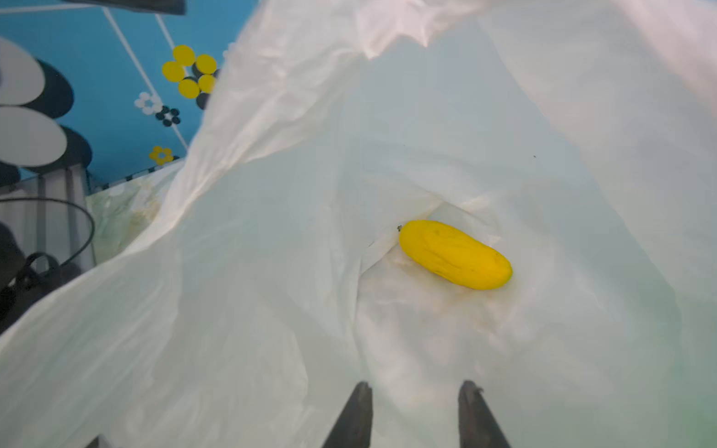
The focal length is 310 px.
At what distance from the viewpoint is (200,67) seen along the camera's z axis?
0.512 meters

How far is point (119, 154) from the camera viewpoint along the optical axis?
55.8cm

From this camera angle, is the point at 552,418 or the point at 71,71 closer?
the point at 552,418

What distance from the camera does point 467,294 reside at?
0.990ft

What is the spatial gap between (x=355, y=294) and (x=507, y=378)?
0.159 meters

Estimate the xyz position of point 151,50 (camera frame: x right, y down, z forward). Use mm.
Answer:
(-279, -226, 483)

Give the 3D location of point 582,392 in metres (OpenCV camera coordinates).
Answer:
(0.187, 0.133, 0.228)

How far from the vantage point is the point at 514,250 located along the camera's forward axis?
1.067 feet

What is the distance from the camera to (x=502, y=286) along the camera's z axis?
0.302 metres

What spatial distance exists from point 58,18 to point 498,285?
58.9 cm

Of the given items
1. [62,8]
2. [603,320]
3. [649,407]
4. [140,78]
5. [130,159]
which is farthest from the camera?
[130,159]

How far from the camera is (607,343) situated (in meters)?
0.248

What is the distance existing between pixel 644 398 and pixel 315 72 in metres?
0.329

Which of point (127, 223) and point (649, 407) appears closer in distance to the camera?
point (649, 407)

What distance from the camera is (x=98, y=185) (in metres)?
0.555

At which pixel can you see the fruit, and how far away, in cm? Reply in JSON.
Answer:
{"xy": [454, 254], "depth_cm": 28.9}

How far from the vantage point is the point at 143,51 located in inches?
18.97

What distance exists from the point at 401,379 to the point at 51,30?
55.8 cm
